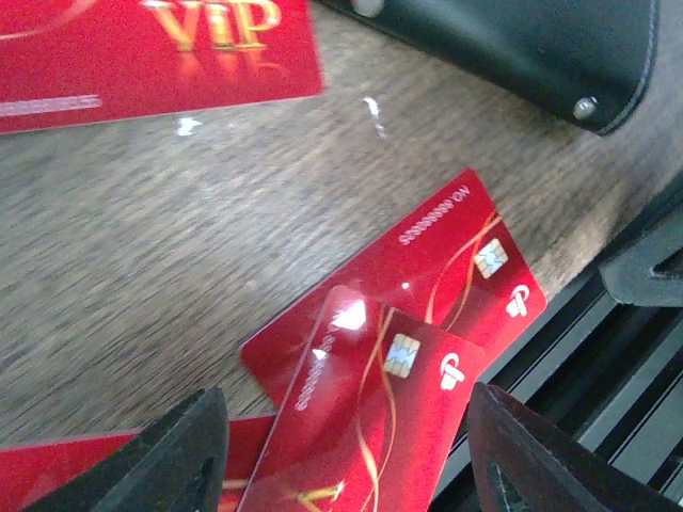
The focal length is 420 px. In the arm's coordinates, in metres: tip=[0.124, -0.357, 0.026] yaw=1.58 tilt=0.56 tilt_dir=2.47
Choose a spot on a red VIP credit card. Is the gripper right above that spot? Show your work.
Red VIP credit card: pixel (449, 266)
Where the gripper would land: (326, 391)
Error right in the image ≈ 0.038 m
Error up in the image ≈ 0.033 m
Image right, in the arm's axes = (cos(yaw), sin(yaw)) = (cos(1.58), sin(1.58)) = (-0.009, 1.000)
Image up, in the arm's axes = (-sin(yaw), cos(yaw)) = (-1.000, -0.009)
Move = error right * image right + error up * image up = 0.038 * (-0.009, 1.000) + 0.033 * (-1.000, -0.009) = (-0.033, 0.038) m
Target = tip + move = (0.124, -0.357) + (-0.033, 0.038) = (0.091, -0.319) m
Distance to move = sqrt((-0.033)^2 + 0.038^2) = 0.050 m
Lined up (within 0.02 m)? 0.050 >= 0.02, so no
